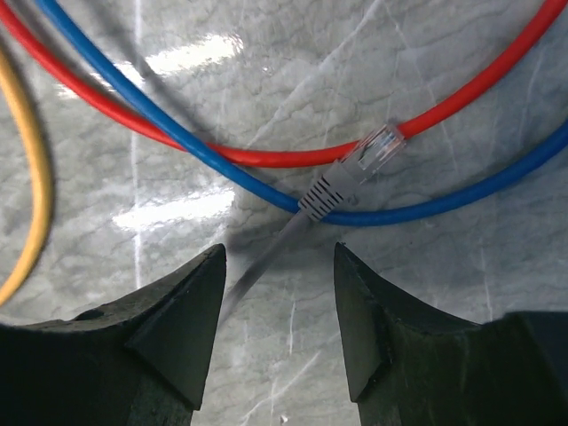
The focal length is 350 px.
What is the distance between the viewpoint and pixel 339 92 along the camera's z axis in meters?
0.128

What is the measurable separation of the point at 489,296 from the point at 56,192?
19.7cm

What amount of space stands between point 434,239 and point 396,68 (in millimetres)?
70

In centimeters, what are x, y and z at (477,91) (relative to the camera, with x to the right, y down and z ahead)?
(6.5, -4.1, 12.0)

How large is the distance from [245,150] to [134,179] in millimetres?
51

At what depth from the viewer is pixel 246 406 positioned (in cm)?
19.2

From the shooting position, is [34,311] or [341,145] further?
[34,311]

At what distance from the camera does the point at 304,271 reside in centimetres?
15.7

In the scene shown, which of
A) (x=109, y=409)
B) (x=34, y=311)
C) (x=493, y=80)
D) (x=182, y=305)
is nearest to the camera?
(x=109, y=409)

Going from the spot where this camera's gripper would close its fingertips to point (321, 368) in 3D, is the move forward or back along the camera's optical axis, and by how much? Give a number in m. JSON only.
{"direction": "forward", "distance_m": 0.028}

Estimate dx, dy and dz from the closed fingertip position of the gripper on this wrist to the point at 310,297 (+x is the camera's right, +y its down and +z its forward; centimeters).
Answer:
(1.4, 2.2, 1.3)

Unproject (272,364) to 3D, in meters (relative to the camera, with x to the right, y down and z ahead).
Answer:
(-0.010, 0.079, 0.179)

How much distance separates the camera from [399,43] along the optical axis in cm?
12.0

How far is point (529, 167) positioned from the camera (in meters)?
0.128

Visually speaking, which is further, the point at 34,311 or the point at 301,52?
the point at 34,311

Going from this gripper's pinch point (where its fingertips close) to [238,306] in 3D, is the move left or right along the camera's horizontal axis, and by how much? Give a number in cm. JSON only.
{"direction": "left", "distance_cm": 2.0}

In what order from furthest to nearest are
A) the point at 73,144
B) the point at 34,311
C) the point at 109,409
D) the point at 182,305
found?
1. the point at 34,311
2. the point at 73,144
3. the point at 182,305
4. the point at 109,409

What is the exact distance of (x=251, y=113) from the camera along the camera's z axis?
0.437 ft

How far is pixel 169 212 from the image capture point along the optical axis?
15.2 centimetres

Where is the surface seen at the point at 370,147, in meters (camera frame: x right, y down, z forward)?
(0.028, -0.022, 0.121)

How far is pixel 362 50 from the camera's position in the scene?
0.122 metres

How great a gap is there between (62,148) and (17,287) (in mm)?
81

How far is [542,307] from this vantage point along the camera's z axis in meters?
0.153

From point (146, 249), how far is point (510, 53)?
6.39 inches

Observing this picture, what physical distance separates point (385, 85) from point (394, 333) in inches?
3.62

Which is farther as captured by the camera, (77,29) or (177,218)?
(177,218)

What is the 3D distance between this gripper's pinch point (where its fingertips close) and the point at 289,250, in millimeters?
7
